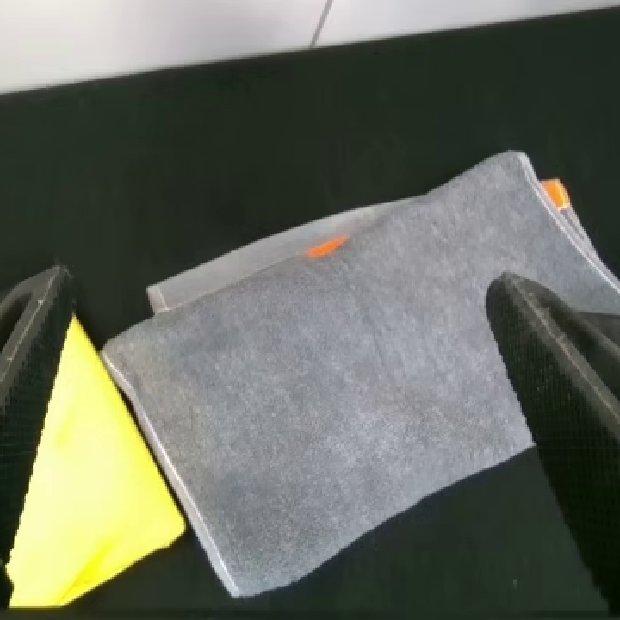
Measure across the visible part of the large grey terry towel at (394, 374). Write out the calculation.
Actual size ≈ 16.1 cm
Edge pixels: (330, 253), (452, 483)
Size in pixels = √((452 − 330)² + (483 − 253)²) = 260 px
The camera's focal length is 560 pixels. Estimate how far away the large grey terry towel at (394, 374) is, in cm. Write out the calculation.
Depth = focal length × actual size / size in pixels = 560 × 16.1 / 260 = 34.7 cm
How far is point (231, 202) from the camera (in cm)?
38.0
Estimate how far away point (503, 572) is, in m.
0.331
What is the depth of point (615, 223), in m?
0.424
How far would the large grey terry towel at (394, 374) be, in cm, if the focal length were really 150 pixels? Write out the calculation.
Depth = focal length × actual size / size in pixels = 150 × 16.1 / 260 = 9.3 cm
